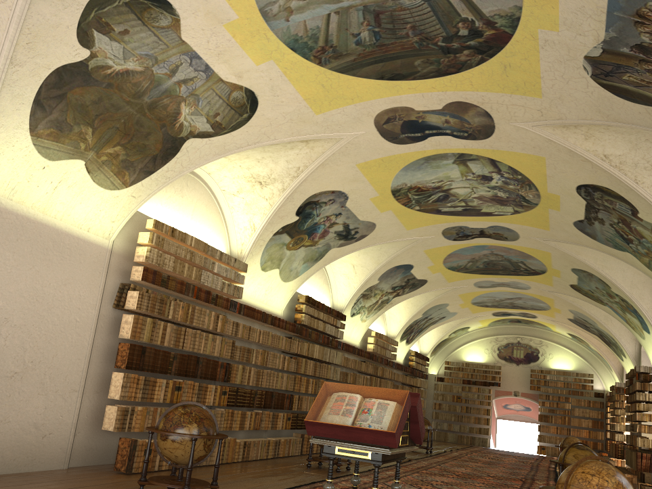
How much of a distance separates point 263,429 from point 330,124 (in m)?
8.63

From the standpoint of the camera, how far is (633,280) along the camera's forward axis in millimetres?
18603

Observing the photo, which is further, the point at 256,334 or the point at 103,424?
the point at 256,334

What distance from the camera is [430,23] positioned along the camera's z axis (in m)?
9.28

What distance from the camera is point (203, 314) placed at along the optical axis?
44.0ft

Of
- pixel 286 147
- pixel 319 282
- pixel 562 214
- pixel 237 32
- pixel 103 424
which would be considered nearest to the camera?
pixel 237 32

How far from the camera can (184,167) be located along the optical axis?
11922mm

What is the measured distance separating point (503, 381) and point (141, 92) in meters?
31.9

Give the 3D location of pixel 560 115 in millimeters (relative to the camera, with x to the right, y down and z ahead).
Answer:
(4174, -2296, 10775)

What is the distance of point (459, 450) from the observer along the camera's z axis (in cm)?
2867

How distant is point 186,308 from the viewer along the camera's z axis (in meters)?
12.8

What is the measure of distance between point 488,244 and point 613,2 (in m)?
13.7

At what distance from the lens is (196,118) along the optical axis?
1102 cm

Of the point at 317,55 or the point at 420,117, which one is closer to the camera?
the point at 317,55

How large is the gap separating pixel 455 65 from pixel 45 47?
21.1ft

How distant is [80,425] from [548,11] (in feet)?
33.7

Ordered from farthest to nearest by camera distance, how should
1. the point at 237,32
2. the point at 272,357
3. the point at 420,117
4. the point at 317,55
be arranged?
1. the point at 272,357
2. the point at 420,117
3. the point at 317,55
4. the point at 237,32

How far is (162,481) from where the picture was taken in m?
8.96

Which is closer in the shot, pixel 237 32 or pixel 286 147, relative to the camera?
pixel 237 32

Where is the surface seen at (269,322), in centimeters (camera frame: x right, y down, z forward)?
(-157, 215, 1651)

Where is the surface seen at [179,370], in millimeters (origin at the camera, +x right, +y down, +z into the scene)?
(-3106, 2676, 12592)

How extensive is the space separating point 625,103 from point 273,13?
5.59 meters

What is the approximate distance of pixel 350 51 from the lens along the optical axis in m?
10.2
